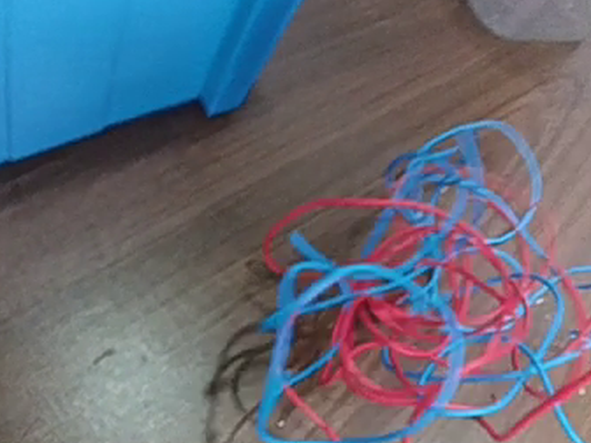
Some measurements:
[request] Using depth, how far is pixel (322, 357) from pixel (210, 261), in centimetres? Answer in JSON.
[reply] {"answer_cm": 5.5}
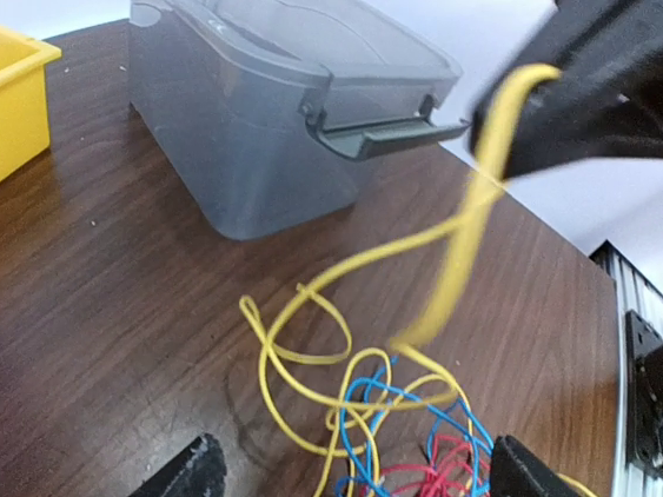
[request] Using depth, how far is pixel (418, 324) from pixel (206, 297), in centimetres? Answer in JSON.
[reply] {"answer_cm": 13.7}
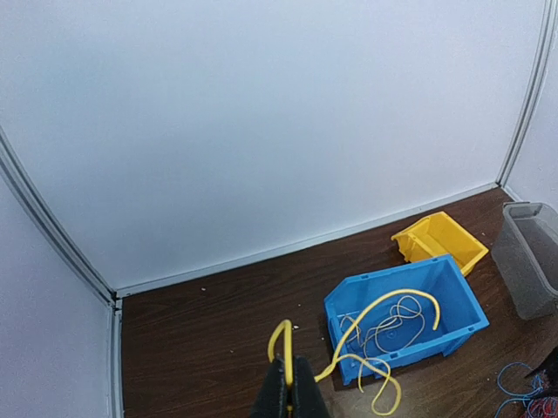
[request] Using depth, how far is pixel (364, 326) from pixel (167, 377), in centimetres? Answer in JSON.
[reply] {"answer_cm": 37.7}
